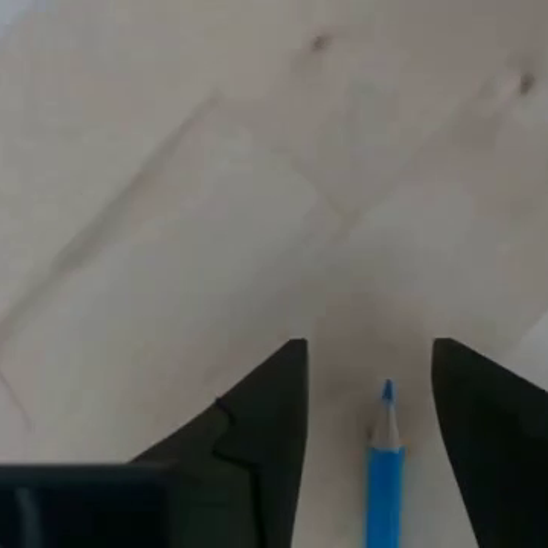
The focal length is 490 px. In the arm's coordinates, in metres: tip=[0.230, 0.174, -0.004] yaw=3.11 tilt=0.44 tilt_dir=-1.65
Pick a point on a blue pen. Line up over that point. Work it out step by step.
Blue pen: at (384, 469)
Where the gripper would land: (371, 360)
Error right in the image ~ 0.003 m
Error up in the image ~ -0.026 m
Image right, in the arm's axes = (cos(yaw), sin(yaw)) = (cos(3.11), sin(3.11)) = (-1.000, 0.032)
Image up, in the arm's axes = (-sin(yaw), cos(yaw)) = (-0.032, -1.000)
Move = error right * image right + error up * image up = 0.003 * (-1.000, 0.032) + (-0.026) * (-0.032, -1.000) = (-0.002, 0.026) m
Goal = tip + move = (0.230, 0.174) + (-0.002, 0.026) = (0.228, 0.200) m
Length of the move = sqrt((-0.002)**2 + 0.026**2) = 0.026 m
Lined up before the move (within 0.02 m)? 0.026 >= 0.02, so no
